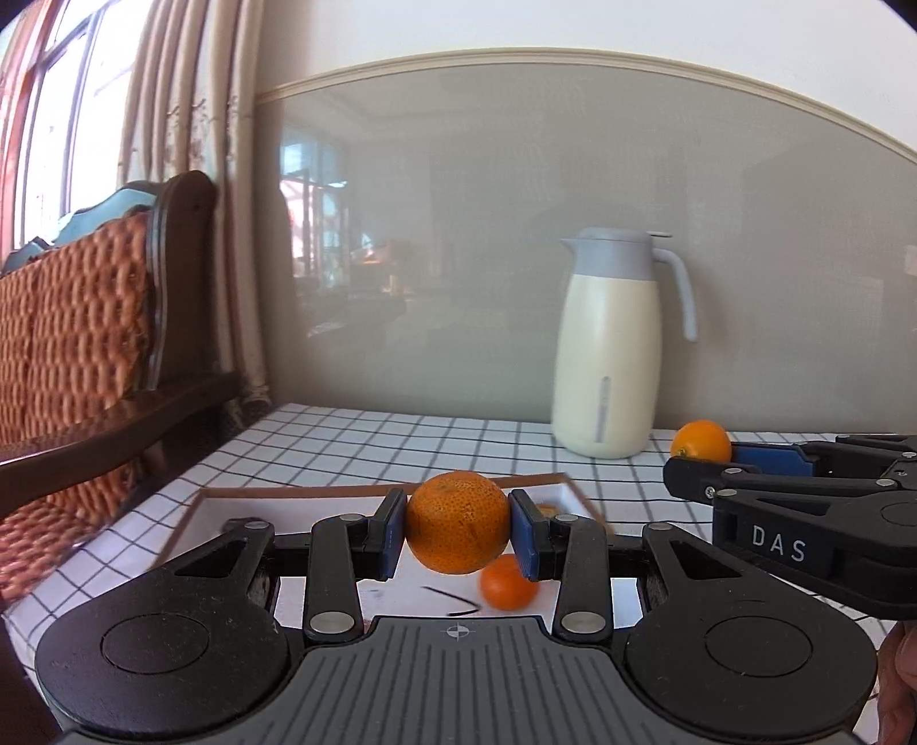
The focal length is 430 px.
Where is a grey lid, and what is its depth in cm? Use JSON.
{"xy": [614, 256], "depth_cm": 43.8}
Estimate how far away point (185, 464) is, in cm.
54.3
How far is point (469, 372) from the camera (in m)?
0.65
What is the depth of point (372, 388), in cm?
68.4
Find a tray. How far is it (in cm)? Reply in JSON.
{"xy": [403, 594], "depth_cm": 28.7}
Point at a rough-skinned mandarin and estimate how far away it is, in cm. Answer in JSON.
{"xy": [457, 522], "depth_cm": 12.8}
